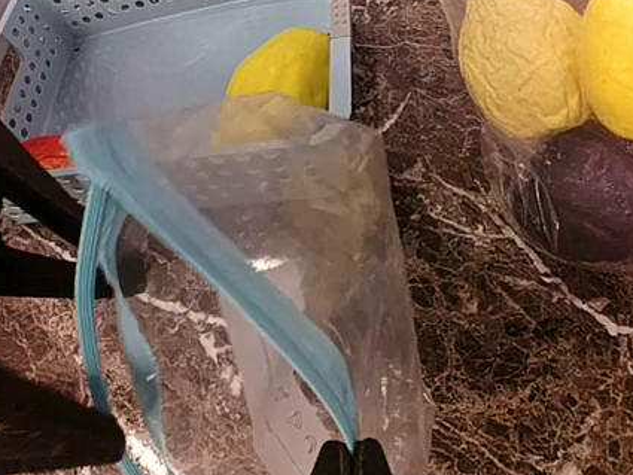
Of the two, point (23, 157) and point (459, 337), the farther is point (459, 337).
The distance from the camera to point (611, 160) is 7.3 in.
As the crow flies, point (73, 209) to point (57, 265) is 1.1 in.
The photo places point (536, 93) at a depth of 8.0 in.
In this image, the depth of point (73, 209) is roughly 5.7 in.
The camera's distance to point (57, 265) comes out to 6.3 in.
